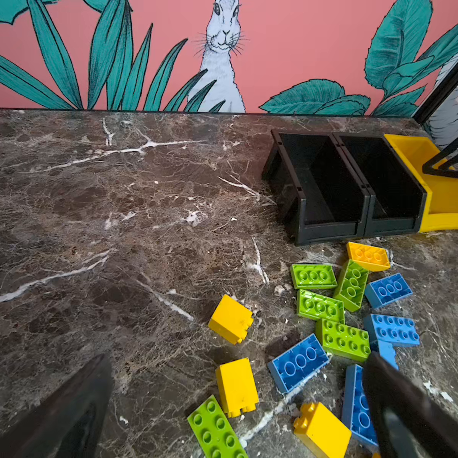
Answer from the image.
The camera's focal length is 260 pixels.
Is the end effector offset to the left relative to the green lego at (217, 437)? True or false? False
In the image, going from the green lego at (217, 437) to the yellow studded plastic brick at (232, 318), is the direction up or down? Up
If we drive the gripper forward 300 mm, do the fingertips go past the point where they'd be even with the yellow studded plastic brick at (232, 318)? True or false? True
